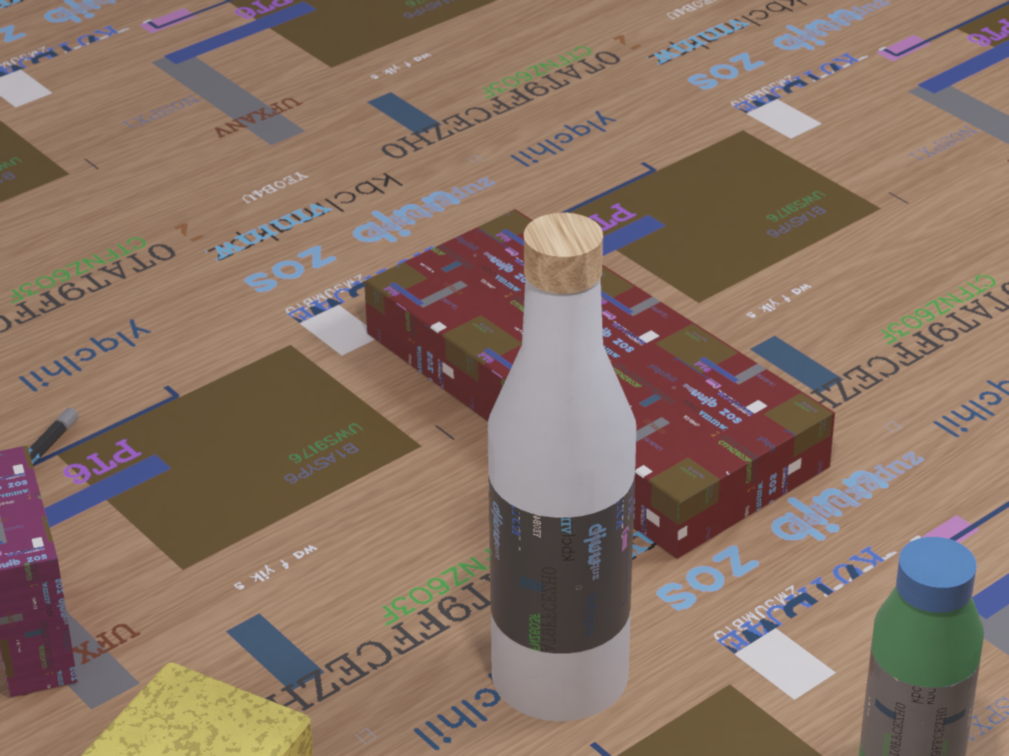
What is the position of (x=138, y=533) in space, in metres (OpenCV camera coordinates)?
(-0.172, 0.073, 1.131)

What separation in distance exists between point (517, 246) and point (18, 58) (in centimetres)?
40.7

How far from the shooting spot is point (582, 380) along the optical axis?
0.94 meters

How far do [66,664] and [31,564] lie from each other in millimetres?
60

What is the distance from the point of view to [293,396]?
121.4 cm

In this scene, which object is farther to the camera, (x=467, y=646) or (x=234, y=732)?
(x=467, y=646)

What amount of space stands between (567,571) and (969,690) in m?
0.17

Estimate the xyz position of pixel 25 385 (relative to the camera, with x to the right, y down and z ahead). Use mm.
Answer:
(-244, 4, 1223)

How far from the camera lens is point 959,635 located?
3.085ft

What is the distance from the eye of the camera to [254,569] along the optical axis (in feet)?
3.64

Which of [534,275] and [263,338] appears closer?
[534,275]

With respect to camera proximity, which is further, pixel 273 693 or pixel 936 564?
pixel 273 693

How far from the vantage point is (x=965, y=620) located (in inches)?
37.03

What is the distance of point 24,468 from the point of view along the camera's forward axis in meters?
1.05

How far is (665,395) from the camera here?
115.5cm

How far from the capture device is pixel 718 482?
1.10 m

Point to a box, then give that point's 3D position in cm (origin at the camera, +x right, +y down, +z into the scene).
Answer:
(663,364), at (7.8, -0.6, 117.4)

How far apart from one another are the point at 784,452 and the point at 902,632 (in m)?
0.20
